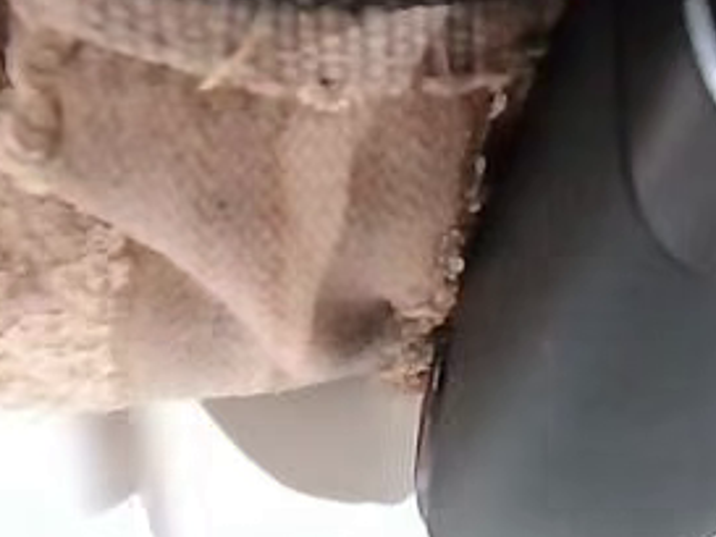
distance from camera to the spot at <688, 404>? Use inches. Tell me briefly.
The depth of the spot at <688, 404> is 3.2 in.
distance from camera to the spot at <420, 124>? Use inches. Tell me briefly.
The depth of the spot at <420, 124> is 3.0 in.
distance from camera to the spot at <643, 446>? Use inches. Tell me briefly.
The depth of the spot at <643, 446> is 3.4 in.
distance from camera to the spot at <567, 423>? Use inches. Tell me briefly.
The depth of the spot at <567, 423> is 3.4 in.
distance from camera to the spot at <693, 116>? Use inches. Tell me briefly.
The depth of the spot at <693, 116> is 2.4 in.
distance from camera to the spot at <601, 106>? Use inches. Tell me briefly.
The depth of the spot at <601, 106> is 2.7 in.
